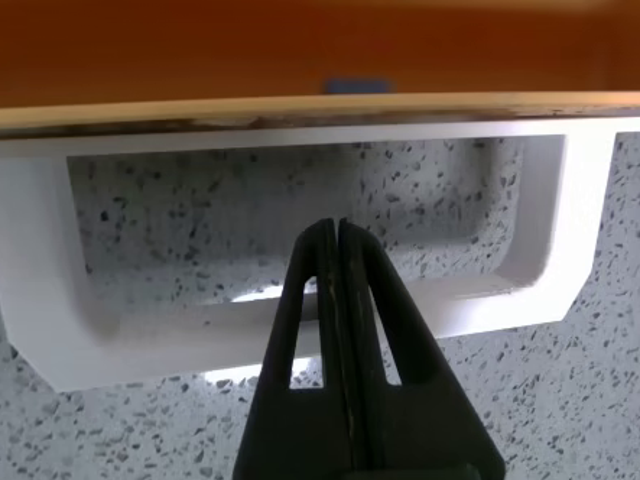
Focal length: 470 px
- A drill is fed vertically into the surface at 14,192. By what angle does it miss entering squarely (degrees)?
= 9
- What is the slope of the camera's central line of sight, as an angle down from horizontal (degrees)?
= 69
